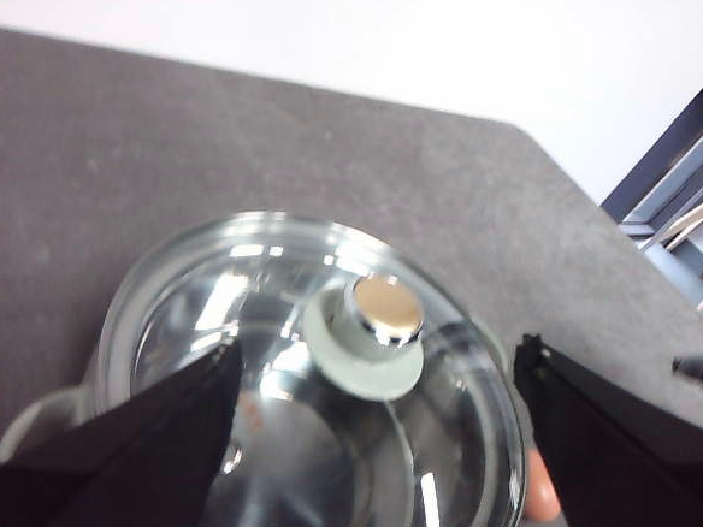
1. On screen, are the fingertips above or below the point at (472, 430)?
above
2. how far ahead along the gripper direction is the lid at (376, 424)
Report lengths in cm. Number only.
21.2
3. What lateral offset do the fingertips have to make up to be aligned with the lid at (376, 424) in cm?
left 0.4
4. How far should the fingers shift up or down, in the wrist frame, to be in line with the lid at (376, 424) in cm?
down 18.9
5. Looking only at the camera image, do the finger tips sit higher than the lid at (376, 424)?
yes
